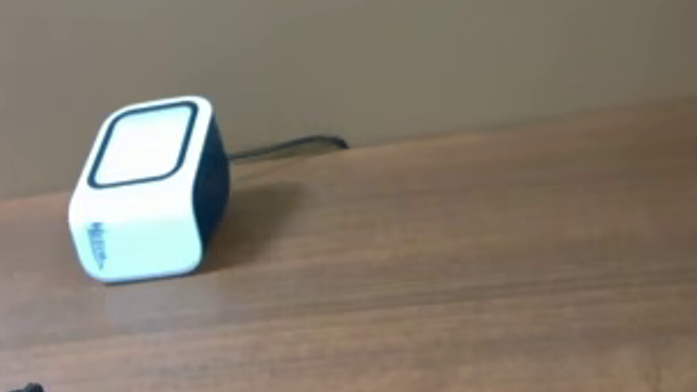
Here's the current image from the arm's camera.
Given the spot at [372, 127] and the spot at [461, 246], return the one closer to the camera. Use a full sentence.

For the spot at [372, 127] versus the spot at [461, 246], closer to the camera is the spot at [461, 246].

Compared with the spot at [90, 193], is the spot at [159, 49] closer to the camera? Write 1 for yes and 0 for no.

0

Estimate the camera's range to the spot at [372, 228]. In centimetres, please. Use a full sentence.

The estimated depth of the spot at [372, 228] from the camera is 51.4 cm.

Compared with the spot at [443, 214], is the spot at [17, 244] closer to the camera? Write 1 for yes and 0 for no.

0

